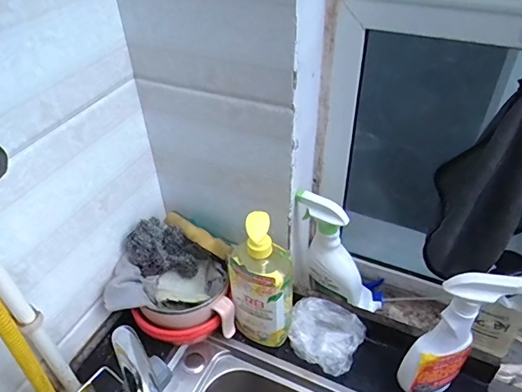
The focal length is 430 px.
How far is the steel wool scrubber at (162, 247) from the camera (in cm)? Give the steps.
Endpoints: (134, 228), (194, 276)
Real size ≈ 12.9 cm
Size in pixels = √((194 − 134)² + (276 − 228)²) = 77 px
Distance = focal length × real size ÷ size in pixels = 430 × 12.9 ÷ 77 = 72.0 cm
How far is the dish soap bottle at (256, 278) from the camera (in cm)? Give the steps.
Endpoints: (261, 210), (260, 344)
Real size ≈ 20.8 cm
Size in pixels = √((261 − 260)² + (344 − 210)²) = 134 px
Distance = focal length × real size ÷ size in pixels = 430 × 20.8 ÷ 134 = 66.7 cm
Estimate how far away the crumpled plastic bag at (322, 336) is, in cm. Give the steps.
Endpoints: (293, 306), (363, 340)
Real size ≈ 13.2 cm
Size in pixels = √((363 − 293)² + (340 − 306)²) = 78 px
Distance = focal length × real size ÷ size in pixels = 430 × 13.2 ÷ 78 = 72.8 cm
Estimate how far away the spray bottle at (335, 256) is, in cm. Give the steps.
Endpoints: (304, 190), (356, 307)
Real size ≈ 21.4 cm
Size in pixels = √((356 − 304)² + (307 − 190)²) = 128 px
Distance = focal length × real size ÷ size in pixels = 430 × 21.4 ÷ 128 = 71.9 cm
